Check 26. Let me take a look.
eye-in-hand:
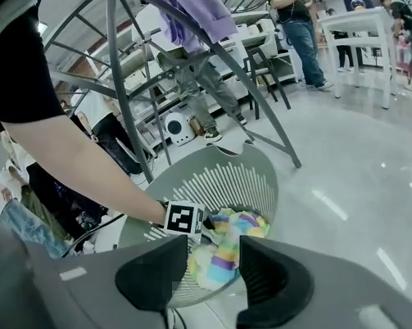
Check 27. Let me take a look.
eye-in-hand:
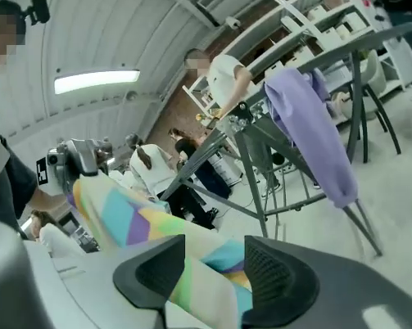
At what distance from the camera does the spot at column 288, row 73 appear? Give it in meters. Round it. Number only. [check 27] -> 0.18
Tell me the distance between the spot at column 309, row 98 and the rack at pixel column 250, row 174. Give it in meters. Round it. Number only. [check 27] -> 0.23
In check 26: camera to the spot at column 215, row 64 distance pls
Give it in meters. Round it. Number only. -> 1.52
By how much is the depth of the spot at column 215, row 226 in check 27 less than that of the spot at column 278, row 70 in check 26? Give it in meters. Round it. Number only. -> 0.47
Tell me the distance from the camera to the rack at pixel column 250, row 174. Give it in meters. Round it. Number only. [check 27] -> 0.34
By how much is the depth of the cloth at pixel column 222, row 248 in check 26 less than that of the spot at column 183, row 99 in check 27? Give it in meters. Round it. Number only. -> 2.44
